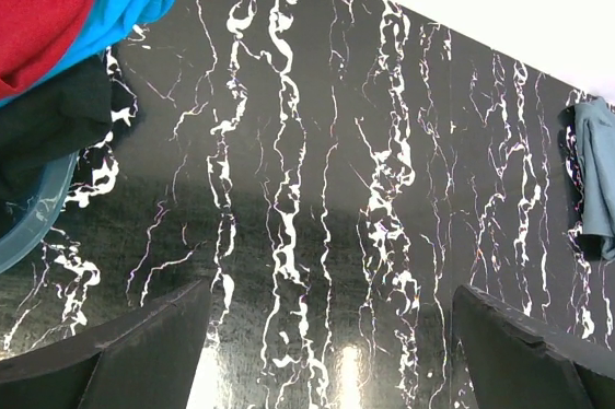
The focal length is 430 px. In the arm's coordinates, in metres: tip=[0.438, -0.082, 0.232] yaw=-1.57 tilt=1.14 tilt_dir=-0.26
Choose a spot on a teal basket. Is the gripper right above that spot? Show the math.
Teal basket: pixel (45, 205)
Spot straight below the gripper: (198, 314)
Offset right in the image: about -0.103 m
Offset up in the image: about 0.054 m
Image right, in the arm's axes = (cos(yaw), sin(yaw)) = (cos(-1.57), sin(-1.57)) = (0.001, -1.000)
Image up, in the arm's axes = (-sin(yaw), cos(yaw)) = (1.000, 0.001)
Move = offset right * image right + offset up * image up = -0.103 * (0.001, -1.000) + 0.054 * (1.000, 0.001) = (0.054, 0.103) m
New position = tip + move = (0.438, -0.082) + (0.054, 0.103) = (0.492, 0.021) m
Distance to move = sqrt(0.054^2 + 0.103^2) = 0.116 m
Lined up (within 0.02 m)? 0.116 >= 0.02, so no
